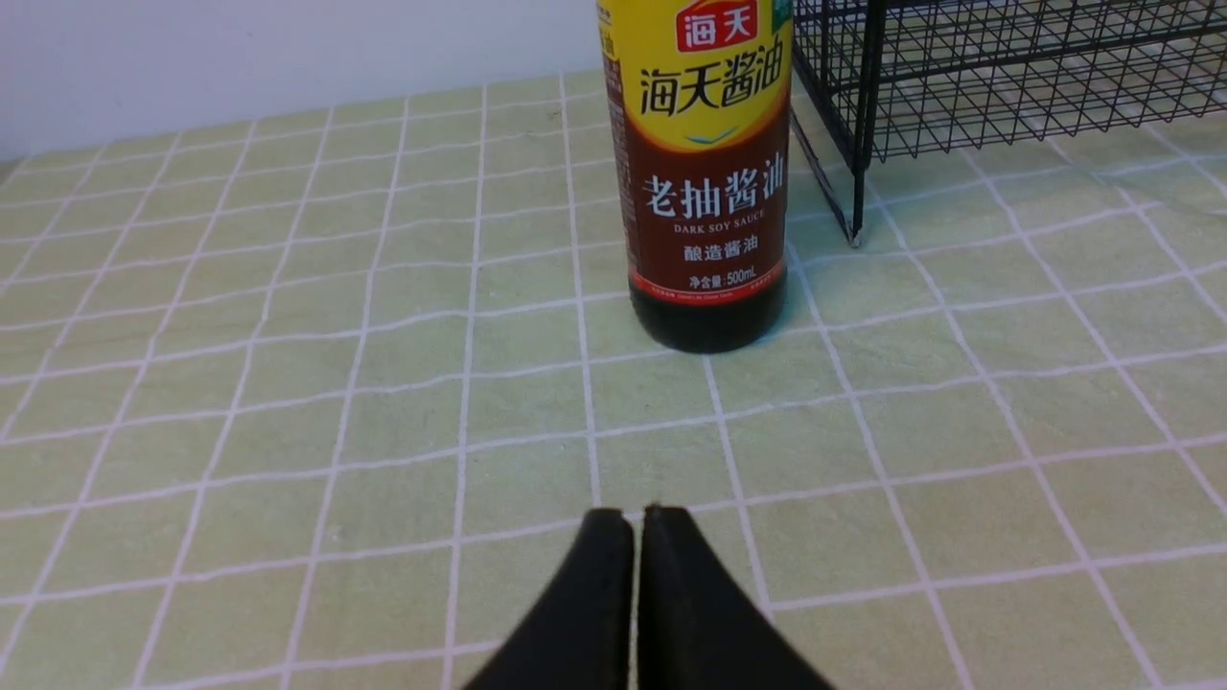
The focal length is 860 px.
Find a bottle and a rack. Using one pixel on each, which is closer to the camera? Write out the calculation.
Bottle: pixel (696, 51), depth: about 25.7 cm
Rack: pixel (1114, 78), depth: about 45.9 cm
Comparison: 25.7 < 45.9
Answer: bottle
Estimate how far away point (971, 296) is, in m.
0.347
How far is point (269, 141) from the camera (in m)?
0.528
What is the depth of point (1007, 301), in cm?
34.3
